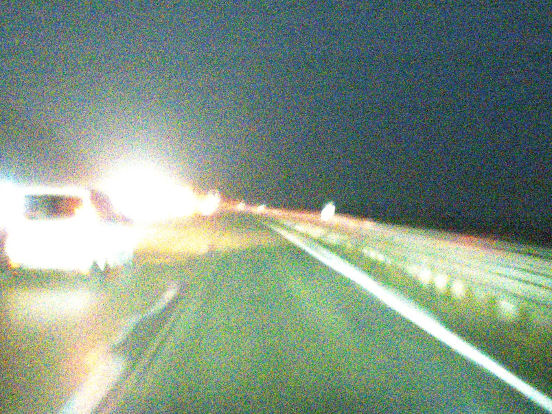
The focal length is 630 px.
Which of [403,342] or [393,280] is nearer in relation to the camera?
[403,342]

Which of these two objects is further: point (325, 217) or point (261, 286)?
point (325, 217)

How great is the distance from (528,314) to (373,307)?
2129mm

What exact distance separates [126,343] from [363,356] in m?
2.63

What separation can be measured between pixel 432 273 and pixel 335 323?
17.4ft

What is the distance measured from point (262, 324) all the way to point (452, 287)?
511 cm

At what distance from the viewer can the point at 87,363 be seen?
6089 mm

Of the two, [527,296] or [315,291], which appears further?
[315,291]

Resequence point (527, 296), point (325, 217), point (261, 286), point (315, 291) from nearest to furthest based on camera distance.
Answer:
1. point (527, 296)
2. point (315, 291)
3. point (261, 286)
4. point (325, 217)

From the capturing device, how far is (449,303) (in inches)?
386

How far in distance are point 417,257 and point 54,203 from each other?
23.1ft

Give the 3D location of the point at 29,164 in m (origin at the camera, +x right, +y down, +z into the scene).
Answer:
(-4.30, -0.70, 10.98)

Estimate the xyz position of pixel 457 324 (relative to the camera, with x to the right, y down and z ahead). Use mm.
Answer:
(2296, 1428, 8129)

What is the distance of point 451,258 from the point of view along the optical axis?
1116 cm

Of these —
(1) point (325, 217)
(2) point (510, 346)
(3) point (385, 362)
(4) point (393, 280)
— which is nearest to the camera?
(3) point (385, 362)

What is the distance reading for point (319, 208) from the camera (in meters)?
25.8

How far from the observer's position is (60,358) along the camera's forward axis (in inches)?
246

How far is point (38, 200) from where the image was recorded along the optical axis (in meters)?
10.6

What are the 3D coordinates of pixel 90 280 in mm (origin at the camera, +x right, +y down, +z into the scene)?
(-3153, 1194, 10730)

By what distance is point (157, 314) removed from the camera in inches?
354

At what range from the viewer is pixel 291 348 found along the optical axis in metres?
6.89

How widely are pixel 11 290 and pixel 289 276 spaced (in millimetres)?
5607

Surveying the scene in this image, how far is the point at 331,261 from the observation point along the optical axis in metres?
17.4
